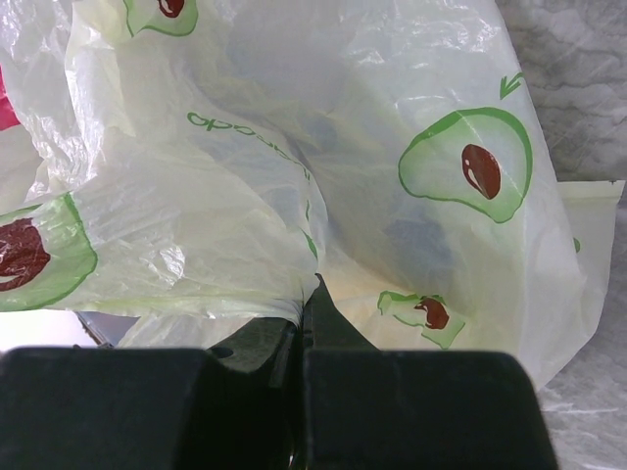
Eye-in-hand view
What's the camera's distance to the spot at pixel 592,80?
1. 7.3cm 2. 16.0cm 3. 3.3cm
2. 16.0cm
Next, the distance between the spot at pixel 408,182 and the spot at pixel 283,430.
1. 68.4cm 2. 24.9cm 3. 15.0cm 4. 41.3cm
3. 15.0cm
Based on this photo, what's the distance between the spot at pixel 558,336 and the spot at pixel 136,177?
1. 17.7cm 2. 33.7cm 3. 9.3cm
1. 17.7cm
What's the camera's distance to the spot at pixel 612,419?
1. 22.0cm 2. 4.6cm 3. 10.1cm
1. 22.0cm
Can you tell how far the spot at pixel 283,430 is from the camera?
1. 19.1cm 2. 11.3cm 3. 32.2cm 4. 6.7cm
4. 6.7cm
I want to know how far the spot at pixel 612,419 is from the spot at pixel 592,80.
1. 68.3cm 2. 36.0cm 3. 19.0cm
3. 19.0cm
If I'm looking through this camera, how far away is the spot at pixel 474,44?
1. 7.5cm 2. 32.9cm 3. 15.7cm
3. 15.7cm
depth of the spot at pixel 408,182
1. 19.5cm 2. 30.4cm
1. 19.5cm
